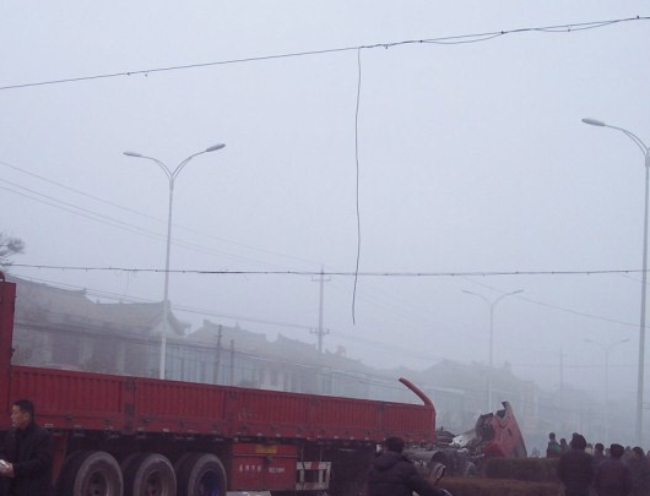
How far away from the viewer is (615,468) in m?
16.3

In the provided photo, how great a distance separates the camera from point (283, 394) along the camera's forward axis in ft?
61.0

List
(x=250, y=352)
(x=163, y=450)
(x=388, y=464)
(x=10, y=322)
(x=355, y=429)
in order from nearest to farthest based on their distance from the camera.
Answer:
(x=388, y=464) < (x=10, y=322) < (x=163, y=450) < (x=355, y=429) < (x=250, y=352)

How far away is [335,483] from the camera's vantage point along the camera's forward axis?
21240mm

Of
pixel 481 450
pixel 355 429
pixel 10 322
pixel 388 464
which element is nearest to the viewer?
pixel 388 464

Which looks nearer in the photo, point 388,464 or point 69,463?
point 388,464

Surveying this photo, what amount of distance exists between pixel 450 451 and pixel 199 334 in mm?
52713

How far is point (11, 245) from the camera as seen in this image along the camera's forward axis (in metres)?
41.6

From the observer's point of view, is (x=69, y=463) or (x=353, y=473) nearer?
(x=69, y=463)

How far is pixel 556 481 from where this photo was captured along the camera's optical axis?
21069 mm

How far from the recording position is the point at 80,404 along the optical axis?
14.6 m

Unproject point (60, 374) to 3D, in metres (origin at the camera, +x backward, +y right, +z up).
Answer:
(-14.28, -3.65, -1.75)

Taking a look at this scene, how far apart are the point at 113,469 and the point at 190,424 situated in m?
1.72

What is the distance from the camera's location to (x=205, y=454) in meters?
17.0

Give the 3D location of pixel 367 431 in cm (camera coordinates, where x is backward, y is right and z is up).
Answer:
(-2126, 87, -378)

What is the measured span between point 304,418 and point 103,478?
515 centimetres

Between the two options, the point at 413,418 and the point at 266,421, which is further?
the point at 413,418

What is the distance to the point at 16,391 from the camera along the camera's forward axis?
1369 centimetres

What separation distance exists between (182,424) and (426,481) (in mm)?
6673

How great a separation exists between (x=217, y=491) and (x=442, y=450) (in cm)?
1093

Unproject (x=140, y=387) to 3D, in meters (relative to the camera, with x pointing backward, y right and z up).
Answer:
(-15.63, -2.79, -2.11)

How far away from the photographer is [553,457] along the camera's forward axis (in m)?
26.3

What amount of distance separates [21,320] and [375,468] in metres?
40.1
